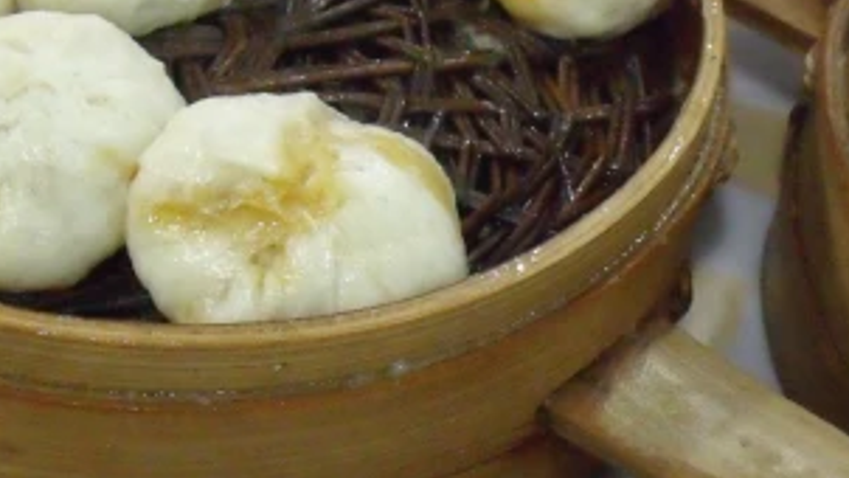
* **3D dist point (487, 369) to the white steamed bun at (288, 215):** 4.6 centimeters.
* **distance camera to the white steamed bun at (288, 215):** 43.7 centimeters.
* **range to point (18, 403):** 42.8 centimeters.
* **point (186, 406) distance from point (18, 403):** 2.9 centimeters.
* **point (186, 406) depth:** 42.8 centimeters.
* **lens-to-point (487, 369) distance:** 45.2 centimeters.
